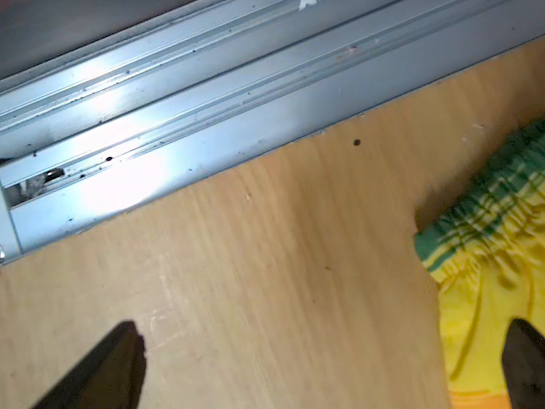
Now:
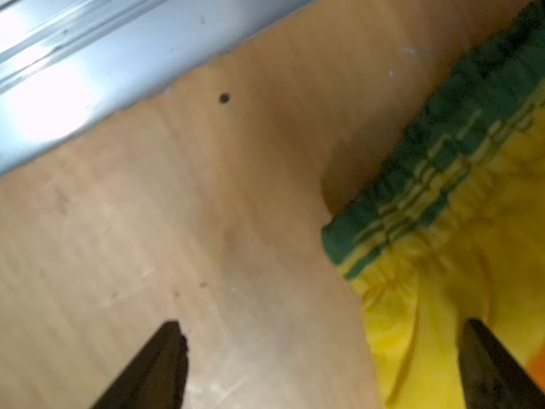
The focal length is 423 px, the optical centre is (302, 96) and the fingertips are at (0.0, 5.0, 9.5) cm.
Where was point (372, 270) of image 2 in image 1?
[449, 264]
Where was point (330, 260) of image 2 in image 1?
[418, 257]
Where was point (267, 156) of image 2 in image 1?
[379, 184]
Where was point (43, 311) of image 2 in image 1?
[222, 268]
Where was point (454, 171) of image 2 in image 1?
[506, 202]
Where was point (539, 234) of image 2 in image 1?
out of view
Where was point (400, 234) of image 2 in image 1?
[469, 239]
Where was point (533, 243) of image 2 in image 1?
out of view
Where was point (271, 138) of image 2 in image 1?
[383, 173]
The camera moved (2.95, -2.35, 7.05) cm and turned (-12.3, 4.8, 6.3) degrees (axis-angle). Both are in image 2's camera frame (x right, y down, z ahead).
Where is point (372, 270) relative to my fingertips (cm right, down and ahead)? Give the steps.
Same point in image 1: (449, 264)
Lens distortion: small
Corrected for the turn = (449, 264) rotated by (12.3, -4.8, -6.3) degrees = (415, 149)
Shift in y = 149 - 270 = -121 px
Pixels from centre = 149 - 96 = 53 px
Depth = (focal length · move down - pixels from centre · move ahead) / shift = (423 · (-2.35) - 53 · 7.05) / (-121) = (-994.05 - 373.65) / (-121) = -1367.7 / (-121) = 11.3 cm
Right of the camera ≈ 1.9 cm
Down from the camera ≈ 4.4 cm
From the fingertips = (right, down, depth) - fingertips = (1.9, 4.4, 11.3) - (0.0, 5.0, 9.5) = (1.9, -0.6, 1.8) cm
Is that point where the fingertips would close? no
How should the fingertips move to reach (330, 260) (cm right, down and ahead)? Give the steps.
Same point in image 1: (418, 257)
Lens distortion: small
Corrected for the turn = (418, 257) rotated by (12.3, -4.8, -6.3) degrees = (387, 147)
Shift in y = 147 - 260 = -113 px
Pixels from centre = 147 - 96 = 51 px
Depth = (focal length · move down - pixels from centre · move ahead) / shift = (423 · (-2.35) - 51 · 7.05) / (-113) = (-994.05 - 359.55) / (-113) = -1353.6 / (-113) = 12.0 cm
Right of the camera ≈ 0.8 cm
Down from the camera ≈ 4.3 cm
From the fingertips = (right, down, depth) - fingertips = (0.8, 4.3, 12.0) - (0.0, 5.0, 9.5) = (0.8, -0.7, 2.5) cm
Is that point where the fingertips would close? no
